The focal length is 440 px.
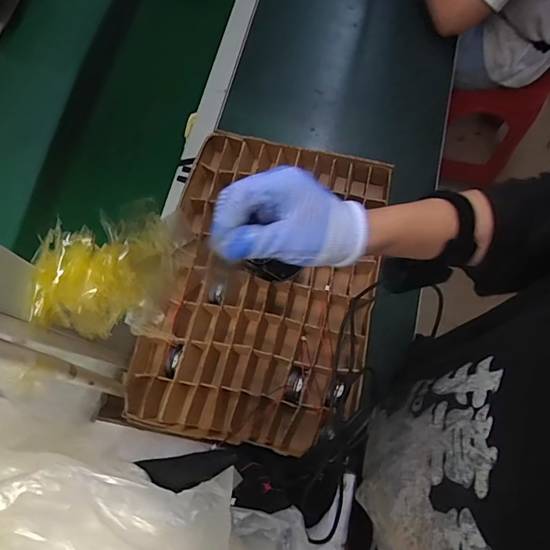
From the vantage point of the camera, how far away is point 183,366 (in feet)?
2.01

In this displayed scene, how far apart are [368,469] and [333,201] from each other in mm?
289

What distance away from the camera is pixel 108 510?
1.179 ft

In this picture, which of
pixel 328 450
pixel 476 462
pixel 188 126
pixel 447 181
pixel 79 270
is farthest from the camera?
pixel 447 181

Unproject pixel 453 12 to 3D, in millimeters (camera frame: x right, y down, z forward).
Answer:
(336, -494, 833)

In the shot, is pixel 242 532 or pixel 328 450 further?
pixel 328 450

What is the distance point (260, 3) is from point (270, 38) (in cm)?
6.9

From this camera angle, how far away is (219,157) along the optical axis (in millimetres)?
747

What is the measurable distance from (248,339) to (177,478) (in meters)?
0.23

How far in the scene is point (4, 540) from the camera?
39.8 centimetres

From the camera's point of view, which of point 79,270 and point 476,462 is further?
point 79,270

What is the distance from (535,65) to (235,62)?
0.71m

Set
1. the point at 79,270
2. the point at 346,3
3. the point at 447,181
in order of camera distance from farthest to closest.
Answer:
the point at 447,181
the point at 346,3
the point at 79,270

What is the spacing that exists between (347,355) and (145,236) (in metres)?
0.41

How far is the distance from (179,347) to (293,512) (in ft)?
0.88

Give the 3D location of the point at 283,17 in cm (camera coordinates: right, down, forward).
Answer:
(1.8, -55.1, 94.7)

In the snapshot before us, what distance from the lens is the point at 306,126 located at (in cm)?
80.6

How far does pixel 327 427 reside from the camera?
0.60m

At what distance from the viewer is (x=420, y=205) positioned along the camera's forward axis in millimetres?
388

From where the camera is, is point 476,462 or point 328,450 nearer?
point 476,462

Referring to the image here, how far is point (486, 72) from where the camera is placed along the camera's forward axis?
1.08 metres

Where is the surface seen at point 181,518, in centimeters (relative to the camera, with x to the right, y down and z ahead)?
(-7.6, 19.9, 36.1)

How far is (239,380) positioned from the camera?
2.120 ft
